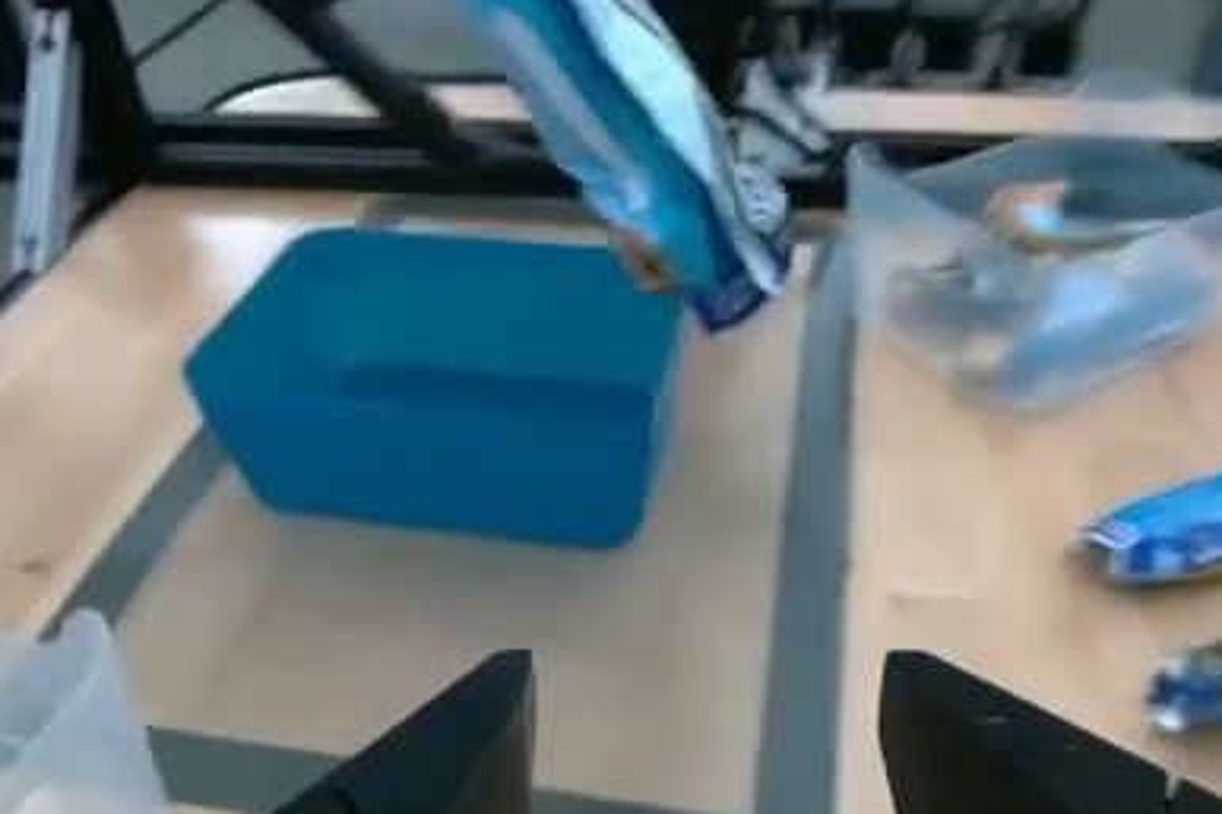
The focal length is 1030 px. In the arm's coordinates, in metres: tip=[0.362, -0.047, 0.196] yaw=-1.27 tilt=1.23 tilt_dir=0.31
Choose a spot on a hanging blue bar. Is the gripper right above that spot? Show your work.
Hanging blue bar: at (625, 115)
Spot straight below the gripper: below the image
Gap right in the image: about -0.009 m
Gap up in the image: about 0.241 m
Image right, in the arm's axes = (cos(yaw), sin(yaw)) = (cos(-1.27), sin(-1.27)) = (0.296, -0.955)
Image up, in the arm's axes = (-sin(yaw), cos(yaw)) = (0.955, 0.296)
Move = gap right * image right + gap up * image up = -0.009 * (0.296, -0.955) + 0.241 * (0.955, 0.296) = (0.227, 0.080) m
New position = tip + move = (0.362, -0.047) + (0.227, 0.080) = (0.589, 0.033) m
Length of the move = sqrt(0.227^2 + 0.080^2) = 0.241 m
Lined up (within 0.02 m)? 0.241 >= 0.02, so no
